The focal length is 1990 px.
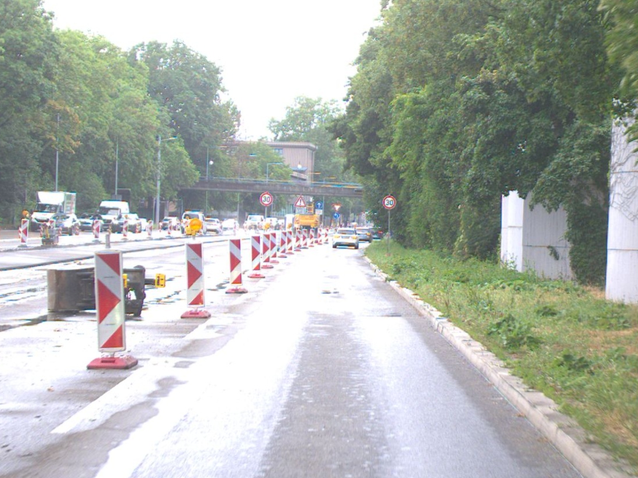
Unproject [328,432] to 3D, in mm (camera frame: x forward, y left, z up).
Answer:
(14694, -67, -1420)

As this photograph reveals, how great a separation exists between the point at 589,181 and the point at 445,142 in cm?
2907

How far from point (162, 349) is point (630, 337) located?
5.80 m

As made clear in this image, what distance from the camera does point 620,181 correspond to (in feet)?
151

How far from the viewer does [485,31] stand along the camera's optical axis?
177ft

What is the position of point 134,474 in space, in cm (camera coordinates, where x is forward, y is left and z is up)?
(1244, 115, -146)

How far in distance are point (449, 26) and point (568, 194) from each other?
12178mm

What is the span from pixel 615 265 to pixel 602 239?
0.67 m

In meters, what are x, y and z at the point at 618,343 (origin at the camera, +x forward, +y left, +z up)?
(23.46, -3.55, -1.22)

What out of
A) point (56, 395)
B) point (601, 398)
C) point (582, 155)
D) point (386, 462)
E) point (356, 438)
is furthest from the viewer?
point (582, 155)

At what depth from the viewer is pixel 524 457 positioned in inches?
520

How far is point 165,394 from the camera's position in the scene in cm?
1787

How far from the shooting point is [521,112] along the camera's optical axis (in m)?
46.4

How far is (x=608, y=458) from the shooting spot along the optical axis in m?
11.9

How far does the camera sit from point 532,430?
14944 millimetres

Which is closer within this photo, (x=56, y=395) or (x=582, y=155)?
(x=56, y=395)

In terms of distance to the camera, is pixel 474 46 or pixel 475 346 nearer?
pixel 475 346

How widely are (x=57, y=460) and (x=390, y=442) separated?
2493 mm

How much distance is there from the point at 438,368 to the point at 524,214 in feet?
120

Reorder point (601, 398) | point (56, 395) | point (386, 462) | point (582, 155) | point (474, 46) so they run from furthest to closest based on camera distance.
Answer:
1. point (474, 46)
2. point (582, 155)
3. point (56, 395)
4. point (601, 398)
5. point (386, 462)

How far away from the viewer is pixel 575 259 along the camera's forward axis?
50.6 meters

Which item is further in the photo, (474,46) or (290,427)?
(474,46)

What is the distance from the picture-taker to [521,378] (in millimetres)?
18341
